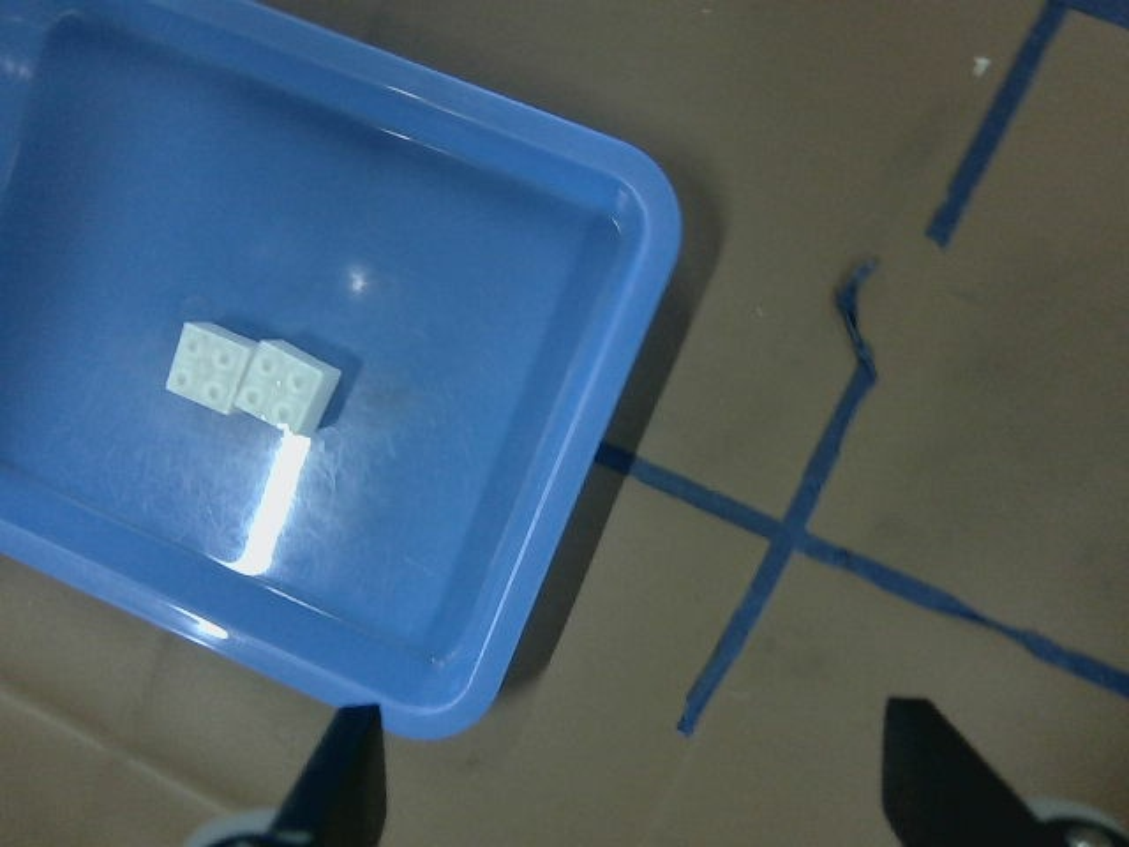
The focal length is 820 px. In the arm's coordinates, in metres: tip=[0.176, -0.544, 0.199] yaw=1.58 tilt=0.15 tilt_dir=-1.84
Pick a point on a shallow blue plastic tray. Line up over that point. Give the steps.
Shallow blue plastic tray: at (224, 163)
Going straight down, the gripper lands at: (663, 532)
Offset right in the image ≈ -0.193 m
Offset up in the image ≈ 0.168 m
Image right, in the arm's axes = (cos(yaw), sin(yaw)) = (cos(1.58), sin(1.58)) = (-0.009, 1.000)
Image up, in the arm's axes = (-sin(yaw), cos(yaw)) = (-1.000, -0.009)
Move = offset right × image right + offset up × image up = -0.193 × (-0.009, 1.000) + 0.168 × (-1.000, -0.009) = (-0.166, -0.195) m
Goal = tip + move = (0.176, -0.544) + (-0.166, -0.195) = (0.010, -0.739) m
Distance to move = √((-0.166)² + (-0.195)²) = 0.256 m
Lined up before moving (within 0.02 m)? 0.256 ≥ 0.02, so no
